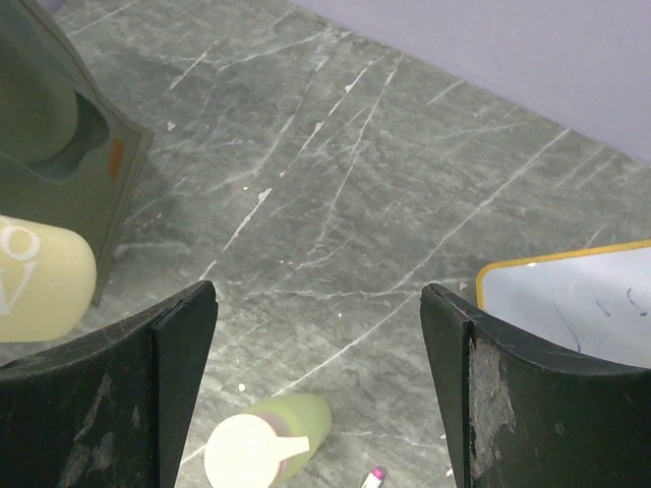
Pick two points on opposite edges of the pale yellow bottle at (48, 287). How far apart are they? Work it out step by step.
Real size ≈ 7.3 cm
Edge pixels: (48, 226), (48, 340)
Size in pixels = 340 - 226 = 114 px
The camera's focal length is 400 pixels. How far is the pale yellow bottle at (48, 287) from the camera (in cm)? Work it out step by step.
Distance from the camera = focal length · real size / size in pixels = 400 · 7.3 / 114 = 25.6 cm
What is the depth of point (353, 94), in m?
0.546
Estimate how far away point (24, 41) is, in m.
0.316
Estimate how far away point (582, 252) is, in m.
0.366
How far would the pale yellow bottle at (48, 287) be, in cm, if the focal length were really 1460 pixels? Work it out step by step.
Distance from the camera = focal length · real size / size in pixels = 1460 · 7.3 / 114 = 93.5 cm
